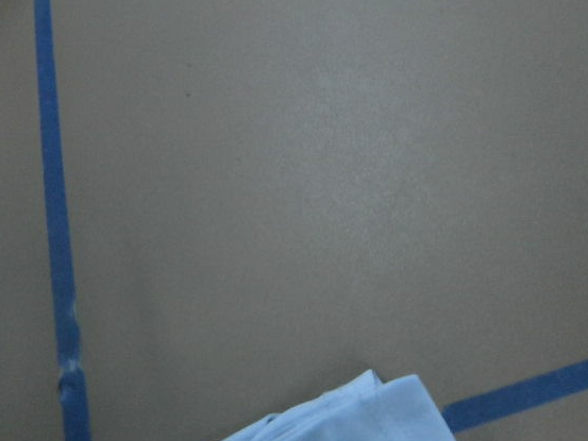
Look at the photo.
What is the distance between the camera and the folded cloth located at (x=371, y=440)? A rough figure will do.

Close to 18 centimetres.

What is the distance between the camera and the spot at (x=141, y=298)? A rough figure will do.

Close to 22 centimetres.

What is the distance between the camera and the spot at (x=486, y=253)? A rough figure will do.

Close to 22 centimetres.

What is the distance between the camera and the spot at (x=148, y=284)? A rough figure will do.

Close to 22 centimetres.

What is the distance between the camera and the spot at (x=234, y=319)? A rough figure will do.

Close to 21 centimetres.

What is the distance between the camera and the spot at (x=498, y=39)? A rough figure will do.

Close to 28 centimetres.

